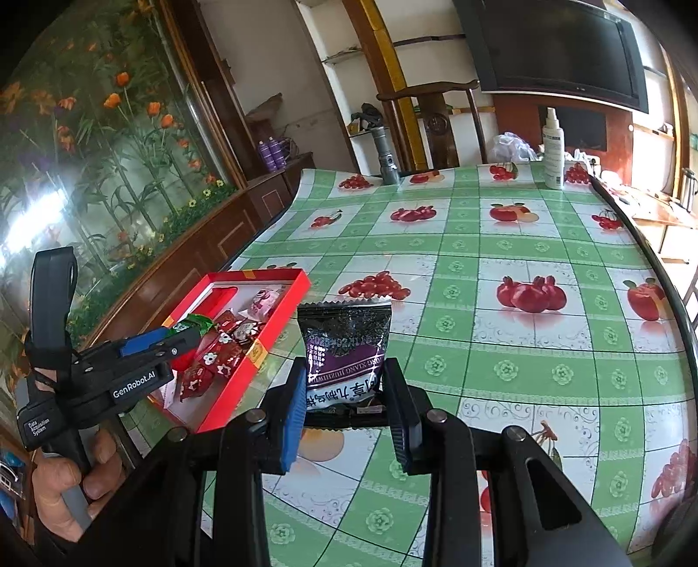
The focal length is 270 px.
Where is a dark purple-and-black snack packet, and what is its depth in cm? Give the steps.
Position in the image: (347, 345)
Opposite edges: (343, 300), (352, 403)
Size in pixels = √((352 − 343)² + (403 − 300)²) = 103 px
True size ≈ 4.6 cm
Depth = focal length × true size / size in pixels = 270 × 4.6 / 103 = 12.1 cm
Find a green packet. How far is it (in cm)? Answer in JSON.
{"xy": [196, 324], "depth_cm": 22.0}
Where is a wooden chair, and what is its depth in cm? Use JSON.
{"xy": [436, 122], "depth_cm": 93.1}
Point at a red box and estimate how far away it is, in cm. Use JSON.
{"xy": [244, 373], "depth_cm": 27.8}
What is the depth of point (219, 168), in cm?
129.2
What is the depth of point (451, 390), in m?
0.212
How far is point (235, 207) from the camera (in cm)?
134.2
